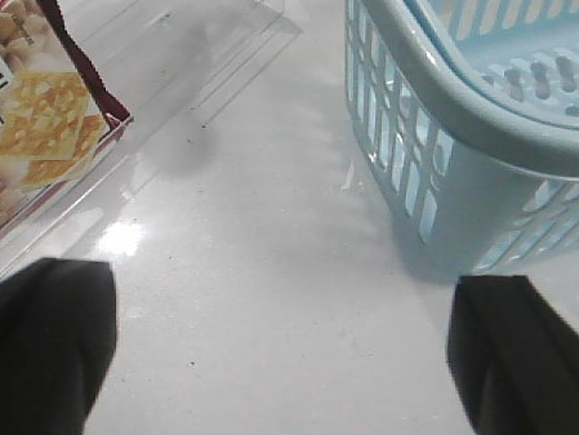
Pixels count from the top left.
Q: Please report the distance between the lens and the spot at (561,154). (Unit: cm) Number only.
A: 21.7
Q: Quick one: depth of the spot at (222,396) (cm)? Number only.
A: 35.2
Q: Can you estimate how far the spot at (102,232) is from the spot at (304,307) (cm)? Number only.
A: 13.6
Q: At what distance from the camera does the spot at (284,373) appear (cm)? Number only.
A: 35.9
Q: I'd like to know the distance between the spot at (222,422) and the spot at (222,396). (Unit: cm) Number only.
A: 1.3
